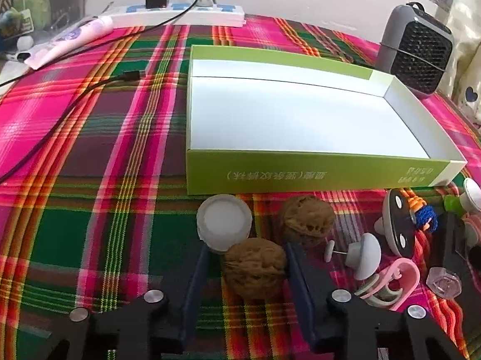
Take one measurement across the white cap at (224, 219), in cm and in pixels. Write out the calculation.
Physical size ≈ 2.9 cm
Opposite edges: (199, 236), (247, 205)
Size in the image = √((247 − 199)² + (236 − 205)²) = 57 px
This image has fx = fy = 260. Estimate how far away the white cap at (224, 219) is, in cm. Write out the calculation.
Distance from the camera = focal length × physical size / size in the image = 260 × 2.9 / 57 = 13.2 cm
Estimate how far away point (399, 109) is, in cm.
25.8
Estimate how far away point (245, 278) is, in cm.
10.3
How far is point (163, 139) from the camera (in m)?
0.17
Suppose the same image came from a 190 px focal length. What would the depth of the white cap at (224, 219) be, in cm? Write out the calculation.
Distance from the camera = focal length × physical size / size in the image = 190 × 2.9 / 57 = 9.7 cm
